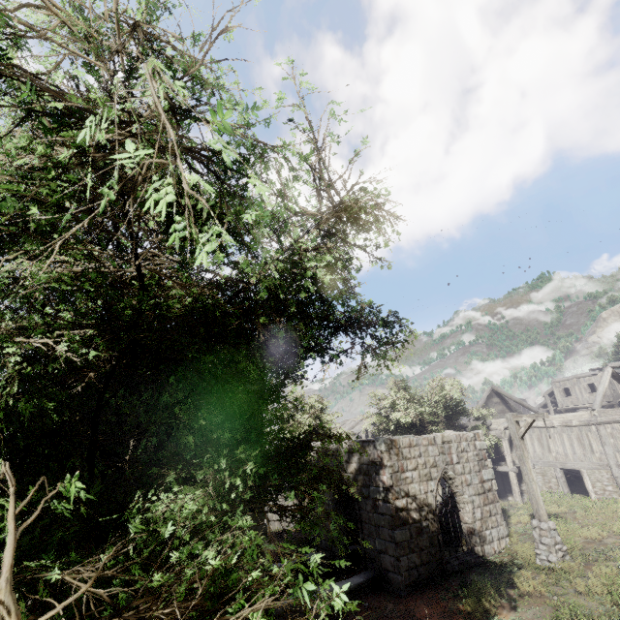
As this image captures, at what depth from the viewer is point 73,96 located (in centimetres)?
172

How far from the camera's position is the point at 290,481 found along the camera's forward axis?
3932 millimetres

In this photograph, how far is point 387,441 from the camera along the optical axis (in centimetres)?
1201

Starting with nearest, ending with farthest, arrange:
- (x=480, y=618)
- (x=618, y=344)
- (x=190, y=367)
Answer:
1. (x=190, y=367)
2. (x=480, y=618)
3. (x=618, y=344)

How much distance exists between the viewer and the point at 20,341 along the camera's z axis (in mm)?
3129

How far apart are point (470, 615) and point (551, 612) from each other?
2.02 m

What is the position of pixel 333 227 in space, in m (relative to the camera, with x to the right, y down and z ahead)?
(0.37, -1.29, 4.82)

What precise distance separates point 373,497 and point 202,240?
13.4m

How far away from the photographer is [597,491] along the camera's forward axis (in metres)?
18.6

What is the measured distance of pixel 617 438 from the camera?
18.2 meters

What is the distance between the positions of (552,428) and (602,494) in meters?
4.05

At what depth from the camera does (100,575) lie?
244 cm

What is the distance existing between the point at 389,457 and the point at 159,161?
12.6 meters

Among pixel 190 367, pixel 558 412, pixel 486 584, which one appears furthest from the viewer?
pixel 558 412

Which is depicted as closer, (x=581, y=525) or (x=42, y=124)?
(x=42, y=124)

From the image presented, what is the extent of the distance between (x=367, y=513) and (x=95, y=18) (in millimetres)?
14857

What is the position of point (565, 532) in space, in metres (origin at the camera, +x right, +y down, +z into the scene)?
(10.31, 8.98, 12.52)

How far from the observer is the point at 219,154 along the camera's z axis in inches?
82.9

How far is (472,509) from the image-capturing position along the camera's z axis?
1257 centimetres

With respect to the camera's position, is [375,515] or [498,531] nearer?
[375,515]

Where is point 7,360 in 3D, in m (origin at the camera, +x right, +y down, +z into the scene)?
(-2.80, 0.47, 2.87)

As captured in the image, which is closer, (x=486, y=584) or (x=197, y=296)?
(x=197, y=296)

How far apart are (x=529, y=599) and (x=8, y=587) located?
1261 cm
